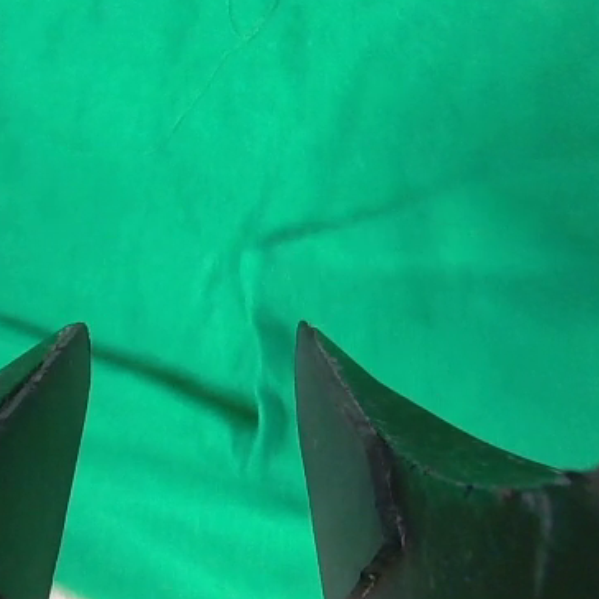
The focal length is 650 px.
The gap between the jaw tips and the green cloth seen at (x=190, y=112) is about 11 cm.
